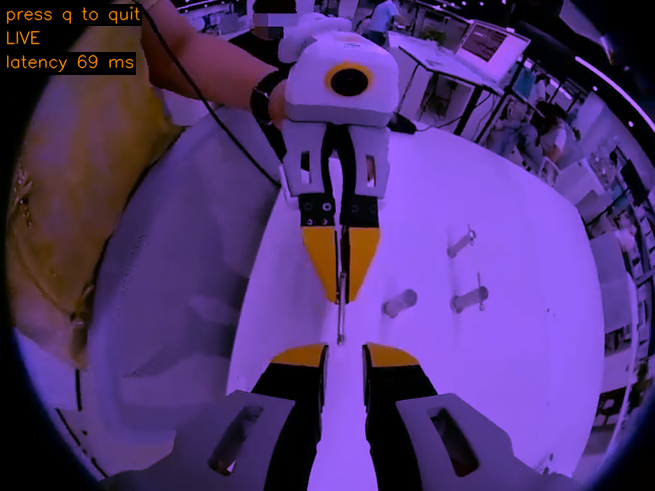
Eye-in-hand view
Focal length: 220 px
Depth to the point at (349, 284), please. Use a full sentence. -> Measured from the camera, the point at (349, 284) is 13.2 centimeters away.
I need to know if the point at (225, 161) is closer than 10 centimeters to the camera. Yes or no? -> no
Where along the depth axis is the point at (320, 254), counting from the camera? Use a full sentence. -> Along the camera's viewing axis, the point at (320, 254) is 12.9 centimeters out.
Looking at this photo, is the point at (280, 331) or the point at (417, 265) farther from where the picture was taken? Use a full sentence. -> From the camera's viewpoint, the farther of the point at (280, 331) and the point at (417, 265) is the point at (417, 265).
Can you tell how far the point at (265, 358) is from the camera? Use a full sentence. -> The image puts the point at (265, 358) at a depth of 22.9 centimeters.
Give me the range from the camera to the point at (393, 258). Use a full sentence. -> The distance between the lens and the point at (393, 258) is 30.8 centimeters.
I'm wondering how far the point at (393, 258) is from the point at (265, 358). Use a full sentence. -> A string stretched from the point at (265, 358) to the point at (393, 258) would measure 22.1 centimeters.
